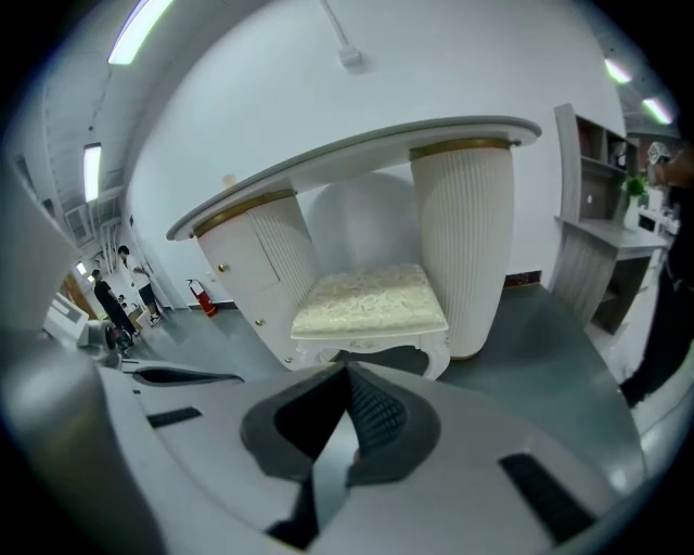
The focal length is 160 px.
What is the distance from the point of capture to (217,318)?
139.7 cm

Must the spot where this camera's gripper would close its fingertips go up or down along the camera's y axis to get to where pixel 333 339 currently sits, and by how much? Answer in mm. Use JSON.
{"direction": "down", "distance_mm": 85}

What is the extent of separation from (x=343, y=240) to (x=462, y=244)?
2.068 ft

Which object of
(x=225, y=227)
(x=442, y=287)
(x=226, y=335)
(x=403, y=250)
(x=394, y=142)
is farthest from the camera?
(x=226, y=335)

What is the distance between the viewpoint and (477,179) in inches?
10.33

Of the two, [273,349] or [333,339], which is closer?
[333,339]

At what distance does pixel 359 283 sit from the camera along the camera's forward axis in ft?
1.432

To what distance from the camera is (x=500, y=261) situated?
338 mm

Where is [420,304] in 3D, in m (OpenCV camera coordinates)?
(0.147, 0.052, 0.314)

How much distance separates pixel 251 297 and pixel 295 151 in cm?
44.4

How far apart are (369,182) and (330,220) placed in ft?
0.914

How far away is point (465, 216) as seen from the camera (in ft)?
1.039

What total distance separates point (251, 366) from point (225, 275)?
0.676m

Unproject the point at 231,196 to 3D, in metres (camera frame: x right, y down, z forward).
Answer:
(-0.265, -0.186, 0.304)

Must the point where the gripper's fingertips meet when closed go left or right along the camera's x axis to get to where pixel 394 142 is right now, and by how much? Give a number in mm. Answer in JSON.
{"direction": "right", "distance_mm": 90}

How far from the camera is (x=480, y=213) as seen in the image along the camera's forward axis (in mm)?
296

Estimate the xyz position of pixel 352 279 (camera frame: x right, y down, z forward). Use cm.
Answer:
(1.4, 0.2, 46.7)

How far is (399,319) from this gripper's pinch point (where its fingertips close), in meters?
0.227

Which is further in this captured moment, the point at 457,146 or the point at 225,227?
the point at 225,227

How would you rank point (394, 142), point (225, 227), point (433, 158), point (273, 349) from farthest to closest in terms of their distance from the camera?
point (273, 349)
point (225, 227)
point (433, 158)
point (394, 142)

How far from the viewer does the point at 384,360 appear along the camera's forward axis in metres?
0.666

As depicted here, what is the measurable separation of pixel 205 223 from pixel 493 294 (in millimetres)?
846

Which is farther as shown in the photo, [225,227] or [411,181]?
[411,181]

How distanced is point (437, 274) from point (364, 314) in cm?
26.7

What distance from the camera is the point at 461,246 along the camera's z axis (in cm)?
35.5

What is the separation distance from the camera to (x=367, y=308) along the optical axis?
0.346 meters

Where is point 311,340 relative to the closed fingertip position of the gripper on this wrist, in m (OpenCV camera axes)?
(-0.079, 0.095, 0.263)
